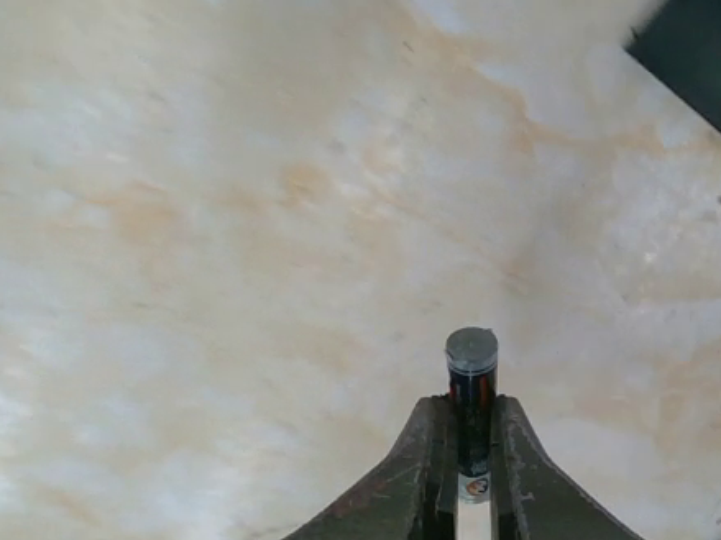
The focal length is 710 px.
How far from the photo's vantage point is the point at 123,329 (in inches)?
8.93

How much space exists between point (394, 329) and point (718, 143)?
0.326 feet

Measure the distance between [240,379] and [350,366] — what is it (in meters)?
0.035

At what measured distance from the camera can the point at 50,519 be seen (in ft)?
0.859

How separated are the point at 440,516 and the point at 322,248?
4.71 inches

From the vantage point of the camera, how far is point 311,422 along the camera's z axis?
22.1cm

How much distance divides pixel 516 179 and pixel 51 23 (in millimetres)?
124

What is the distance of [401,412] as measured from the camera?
212mm

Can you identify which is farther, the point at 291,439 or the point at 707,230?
the point at 291,439

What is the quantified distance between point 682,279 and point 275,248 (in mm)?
111

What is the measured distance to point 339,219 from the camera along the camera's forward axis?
0.197 metres

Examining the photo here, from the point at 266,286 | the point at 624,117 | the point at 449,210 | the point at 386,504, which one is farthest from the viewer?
the point at 266,286

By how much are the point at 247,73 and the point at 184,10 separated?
0.067ft

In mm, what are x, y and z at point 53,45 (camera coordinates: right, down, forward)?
(-77, -57, 201)

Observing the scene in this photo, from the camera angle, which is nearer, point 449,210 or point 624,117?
point 624,117

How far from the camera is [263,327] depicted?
214mm

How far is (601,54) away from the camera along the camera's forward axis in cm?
16.5

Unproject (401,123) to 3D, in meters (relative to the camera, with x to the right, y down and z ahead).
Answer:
(0.011, -0.037, 0.183)

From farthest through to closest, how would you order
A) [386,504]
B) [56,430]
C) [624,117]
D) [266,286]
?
[56,430], [266,286], [624,117], [386,504]

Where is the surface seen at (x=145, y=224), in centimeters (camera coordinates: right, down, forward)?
(-5.8, -1.2, 21.3)

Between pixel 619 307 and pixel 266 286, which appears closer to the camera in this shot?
pixel 619 307

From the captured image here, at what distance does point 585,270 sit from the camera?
18.3 cm

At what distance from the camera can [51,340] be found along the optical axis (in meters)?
0.235
